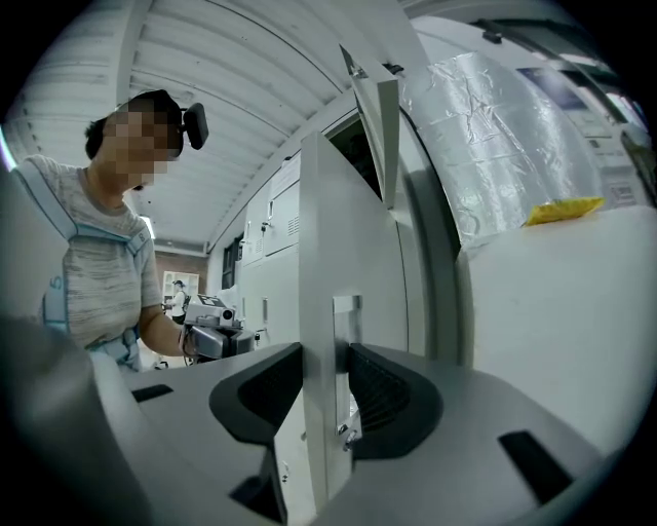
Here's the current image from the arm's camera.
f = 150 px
(1) Seen from the camera, which is farther off, pixel (x=269, y=158) or pixel (x=277, y=383)? Tell me briefly.
Solution: It's pixel (x=269, y=158).
(2) Say the depth of pixel (x=219, y=170). Give it in m. Tell me briefly.
Solution: Around 1.7 m.
(3) Can you tell if pixel (x=250, y=160) is closer to the camera than pixel (x=211, y=291)?
Solution: yes
(4) Say whether pixel (x=347, y=314) is located less than 0.2 m from the camera that shot this.
Solution: yes
(5) Does the gap between the lens and pixel (x=317, y=262) exceed 0.05 m?
Solution: yes
(6) Pixel (x=219, y=170) to pixel (x=277, y=383), how far? Give it in m. Tell me briefly.
Solution: Straight line: 2.6 m.
